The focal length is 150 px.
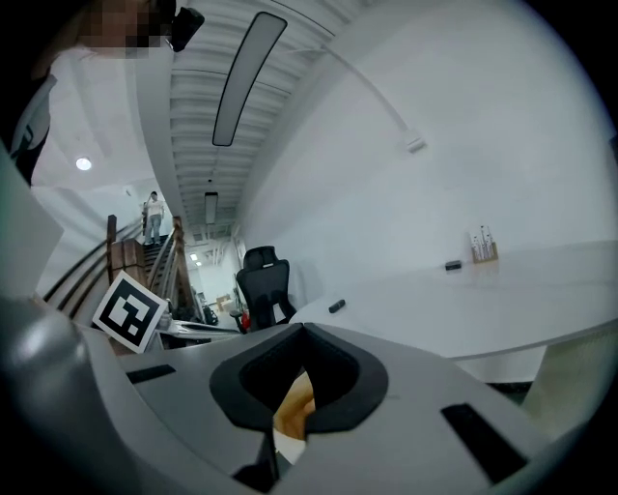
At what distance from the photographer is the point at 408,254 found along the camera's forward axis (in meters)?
0.612

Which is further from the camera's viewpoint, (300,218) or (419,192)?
(300,218)

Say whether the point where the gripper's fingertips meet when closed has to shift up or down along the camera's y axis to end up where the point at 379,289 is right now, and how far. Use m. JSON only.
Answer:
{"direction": "down", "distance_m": 0.106}

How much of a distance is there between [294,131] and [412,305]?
4.851ft

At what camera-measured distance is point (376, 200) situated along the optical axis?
0.698m

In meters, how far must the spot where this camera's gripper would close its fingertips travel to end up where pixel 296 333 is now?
0.013

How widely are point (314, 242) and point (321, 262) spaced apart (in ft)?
0.550

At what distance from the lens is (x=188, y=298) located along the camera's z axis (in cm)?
191.1

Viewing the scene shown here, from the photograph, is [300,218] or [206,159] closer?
[300,218]

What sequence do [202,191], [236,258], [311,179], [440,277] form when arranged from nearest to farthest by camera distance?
[440,277]
[311,179]
[202,191]
[236,258]

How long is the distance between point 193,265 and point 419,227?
5.330m

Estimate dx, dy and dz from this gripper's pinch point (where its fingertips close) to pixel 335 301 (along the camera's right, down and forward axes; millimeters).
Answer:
(120, 155, 460)

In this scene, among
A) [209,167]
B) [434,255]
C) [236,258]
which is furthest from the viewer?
[236,258]

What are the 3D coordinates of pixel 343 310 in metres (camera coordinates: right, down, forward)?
(0.117, 0.201, 0.452)

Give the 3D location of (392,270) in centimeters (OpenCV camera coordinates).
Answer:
(43.9, 10.6, 68.8)

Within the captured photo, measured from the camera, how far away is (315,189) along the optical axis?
3.387ft

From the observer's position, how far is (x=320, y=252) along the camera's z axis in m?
1.105

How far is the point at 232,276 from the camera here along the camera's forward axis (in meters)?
4.264

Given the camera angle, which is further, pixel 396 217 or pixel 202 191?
pixel 202 191

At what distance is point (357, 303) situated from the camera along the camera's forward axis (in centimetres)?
47.9

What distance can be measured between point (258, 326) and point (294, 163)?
4.607 ft

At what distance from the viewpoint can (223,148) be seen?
4.733 ft

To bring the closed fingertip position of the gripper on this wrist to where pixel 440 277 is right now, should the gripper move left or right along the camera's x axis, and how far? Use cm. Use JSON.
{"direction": "right", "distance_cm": 47.9}

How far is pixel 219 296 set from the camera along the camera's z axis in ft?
13.393

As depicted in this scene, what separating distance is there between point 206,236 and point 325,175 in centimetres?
414.0

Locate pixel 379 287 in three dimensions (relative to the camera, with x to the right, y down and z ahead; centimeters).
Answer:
(29.9, 15.7, 55.7)

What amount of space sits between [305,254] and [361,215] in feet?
2.040
